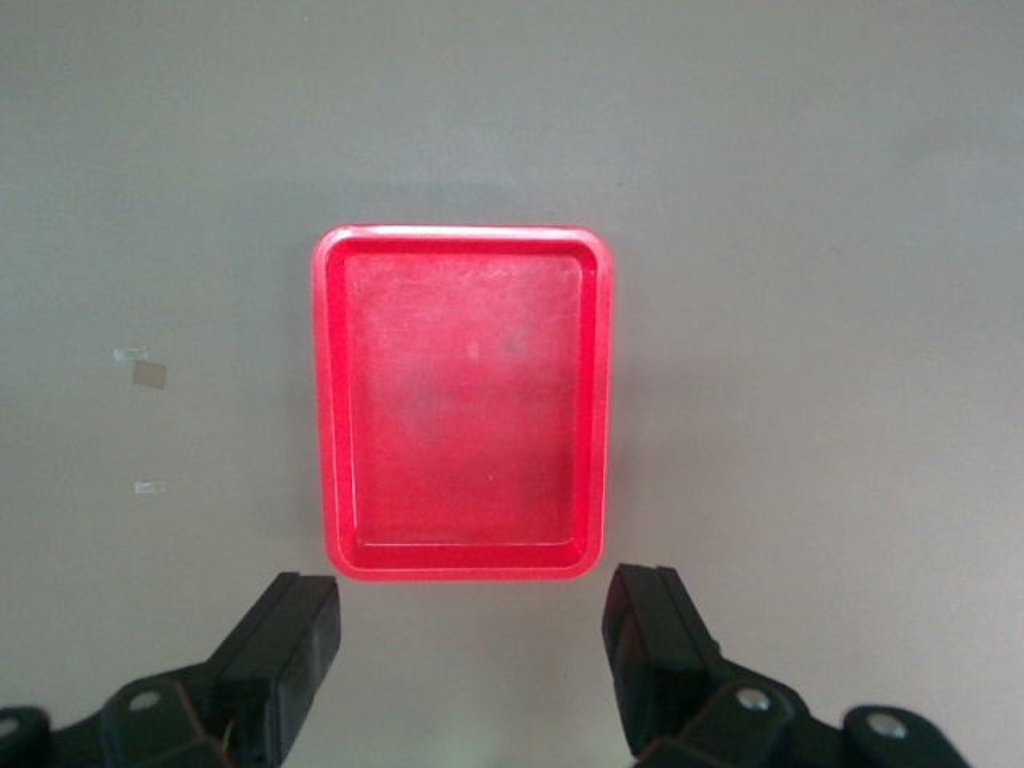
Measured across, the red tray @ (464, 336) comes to 26.3 cm.
